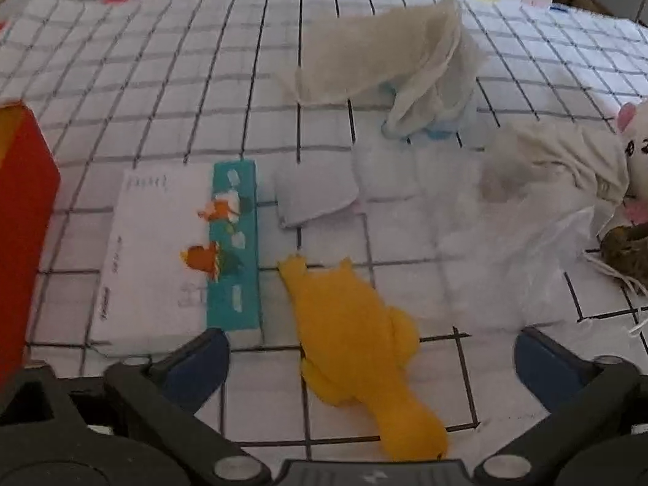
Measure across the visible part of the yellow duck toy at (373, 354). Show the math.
True span ≈ 5.6 cm
Edges: (301, 375), (419, 342)
Apparent span = √((419 − 301)² + (375 − 342)²) = 123 px
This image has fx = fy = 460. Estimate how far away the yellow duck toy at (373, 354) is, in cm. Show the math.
Depth = focal length × true span / apparent span = 460 × 5.6 / 123 = 20.9 cm
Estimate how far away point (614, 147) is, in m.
0.29
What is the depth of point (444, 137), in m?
0.33
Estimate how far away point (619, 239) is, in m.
0.26
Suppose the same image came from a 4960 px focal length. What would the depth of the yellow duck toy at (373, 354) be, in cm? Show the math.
Depth = focal length × true span / apparent span = 4960 × 5.6 / 123 = 225.8 cm
